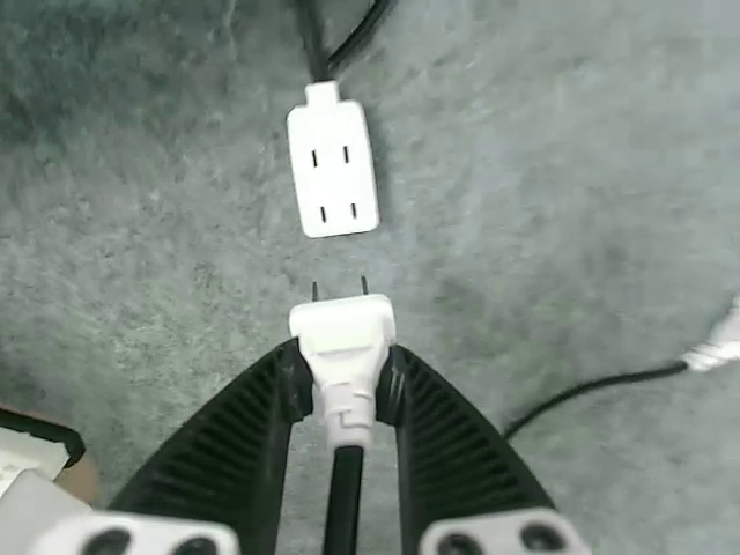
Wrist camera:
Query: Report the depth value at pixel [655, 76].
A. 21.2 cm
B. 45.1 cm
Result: A.
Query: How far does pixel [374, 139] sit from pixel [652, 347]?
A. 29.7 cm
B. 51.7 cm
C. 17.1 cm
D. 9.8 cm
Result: C.
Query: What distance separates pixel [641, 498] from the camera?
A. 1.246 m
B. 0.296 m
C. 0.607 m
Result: B.
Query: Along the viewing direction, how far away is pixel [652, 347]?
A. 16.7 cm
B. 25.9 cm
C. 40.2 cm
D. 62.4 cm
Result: B.
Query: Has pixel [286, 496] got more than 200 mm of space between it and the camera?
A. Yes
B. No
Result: A.
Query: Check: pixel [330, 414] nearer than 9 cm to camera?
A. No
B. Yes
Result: A.
